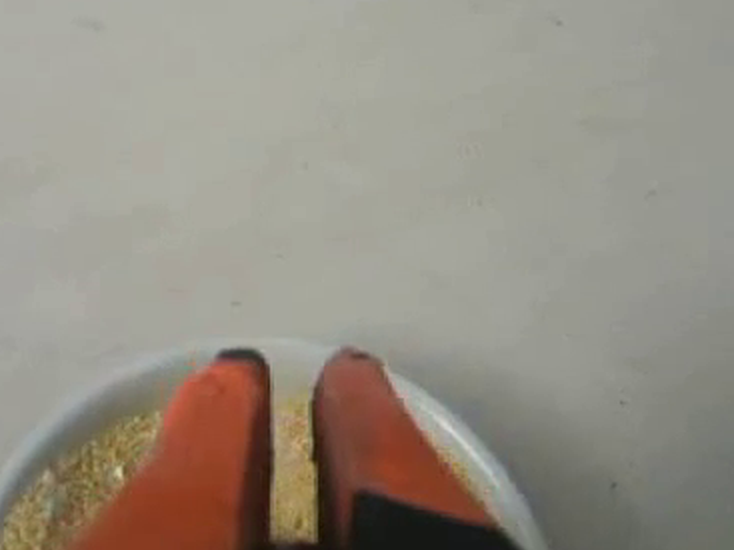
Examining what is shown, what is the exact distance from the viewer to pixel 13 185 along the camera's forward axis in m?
0.323

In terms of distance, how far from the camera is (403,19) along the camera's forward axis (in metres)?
0.420

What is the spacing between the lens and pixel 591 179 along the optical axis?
385 mm

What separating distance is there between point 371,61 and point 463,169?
0.212 ft

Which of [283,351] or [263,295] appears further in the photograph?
[263,295]

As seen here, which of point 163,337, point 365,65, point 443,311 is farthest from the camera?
point 365,65

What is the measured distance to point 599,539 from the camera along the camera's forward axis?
0.297m

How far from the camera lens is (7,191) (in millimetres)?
321

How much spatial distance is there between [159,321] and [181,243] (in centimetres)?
3.1

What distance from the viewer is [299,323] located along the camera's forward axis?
1.036ft

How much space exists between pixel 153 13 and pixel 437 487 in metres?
0.338

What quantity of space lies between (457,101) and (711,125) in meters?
0.108

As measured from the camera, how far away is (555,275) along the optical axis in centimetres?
35.2

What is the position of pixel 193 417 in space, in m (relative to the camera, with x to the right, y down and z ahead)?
(-0.017, 0.014, 0.099)

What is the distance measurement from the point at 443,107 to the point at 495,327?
0.336 feet

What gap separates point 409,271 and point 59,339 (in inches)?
4.61

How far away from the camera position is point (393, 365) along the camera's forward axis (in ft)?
1.033

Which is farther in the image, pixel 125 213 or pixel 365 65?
pixel 365 65

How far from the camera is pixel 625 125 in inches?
16.04

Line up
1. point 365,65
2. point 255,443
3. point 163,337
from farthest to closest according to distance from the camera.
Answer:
1. point 365,65
2. point 163,337
3. point 255,443

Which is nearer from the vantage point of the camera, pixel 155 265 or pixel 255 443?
pixel 255 443

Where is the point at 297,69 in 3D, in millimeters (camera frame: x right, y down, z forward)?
(-28, -82, 387)

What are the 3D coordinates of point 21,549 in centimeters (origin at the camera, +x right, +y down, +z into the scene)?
(-7.2, 5.7, 20.9)
